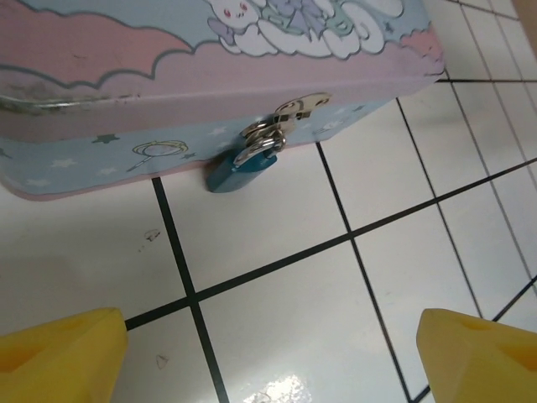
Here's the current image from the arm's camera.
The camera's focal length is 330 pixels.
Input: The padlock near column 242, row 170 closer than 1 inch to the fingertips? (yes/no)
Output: no
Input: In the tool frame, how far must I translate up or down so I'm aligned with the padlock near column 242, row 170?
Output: up by 0.9 inches
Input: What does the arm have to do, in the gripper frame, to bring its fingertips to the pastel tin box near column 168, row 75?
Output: left by 0.9 inches, up by 2.6 inches, forward by 0.3 inches
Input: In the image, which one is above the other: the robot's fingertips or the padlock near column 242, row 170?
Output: the padlock near column 242, row 170
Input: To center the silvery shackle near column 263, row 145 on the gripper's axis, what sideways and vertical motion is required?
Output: left by 0.1 inches, up by 1.5 inches
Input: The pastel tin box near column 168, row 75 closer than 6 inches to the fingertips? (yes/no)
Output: yes
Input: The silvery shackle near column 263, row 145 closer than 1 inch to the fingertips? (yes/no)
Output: no
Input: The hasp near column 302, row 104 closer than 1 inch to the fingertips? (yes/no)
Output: no
